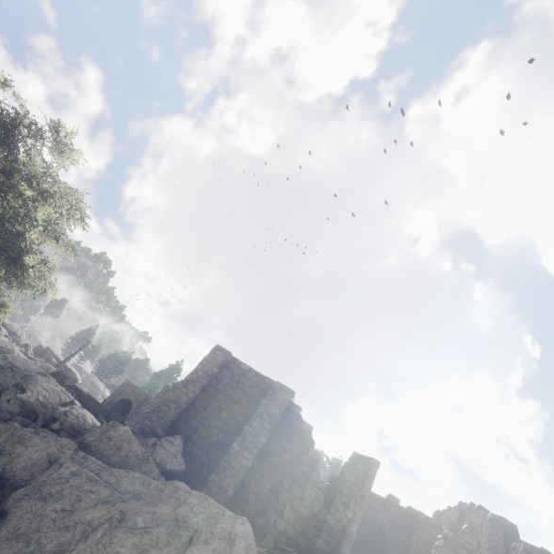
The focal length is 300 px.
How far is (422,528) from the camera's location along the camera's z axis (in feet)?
55.3

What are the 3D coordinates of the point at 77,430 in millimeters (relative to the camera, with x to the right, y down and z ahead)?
(-9316, 7215, 13990)

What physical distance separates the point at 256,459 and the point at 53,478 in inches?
333

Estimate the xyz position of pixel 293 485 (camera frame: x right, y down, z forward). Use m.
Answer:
(0.79, 10.06, 14.36)

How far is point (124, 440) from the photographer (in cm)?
1350

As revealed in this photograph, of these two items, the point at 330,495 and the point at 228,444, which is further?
the point at 330,495

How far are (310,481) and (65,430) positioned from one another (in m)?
11.7

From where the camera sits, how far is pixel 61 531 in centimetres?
907

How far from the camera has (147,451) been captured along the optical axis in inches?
513

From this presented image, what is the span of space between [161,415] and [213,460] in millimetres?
3808

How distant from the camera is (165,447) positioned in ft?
44.1

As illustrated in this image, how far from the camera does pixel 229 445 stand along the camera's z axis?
51.0 feet

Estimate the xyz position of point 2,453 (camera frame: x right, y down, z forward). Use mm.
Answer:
(-10659, 6876, 11657)

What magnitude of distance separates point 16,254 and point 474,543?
23.9 metres

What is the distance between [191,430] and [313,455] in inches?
258

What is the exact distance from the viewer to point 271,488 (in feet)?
46.7

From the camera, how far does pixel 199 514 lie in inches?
388

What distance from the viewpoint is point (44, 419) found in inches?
606

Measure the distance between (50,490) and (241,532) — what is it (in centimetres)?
674

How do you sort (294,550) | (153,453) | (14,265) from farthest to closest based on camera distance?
(14,265) → (153,453) → (294,550)

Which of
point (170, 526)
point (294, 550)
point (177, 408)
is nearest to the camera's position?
point (170, 526)

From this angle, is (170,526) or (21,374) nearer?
(170,526)

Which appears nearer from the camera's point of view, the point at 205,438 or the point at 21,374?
the point at 205,438
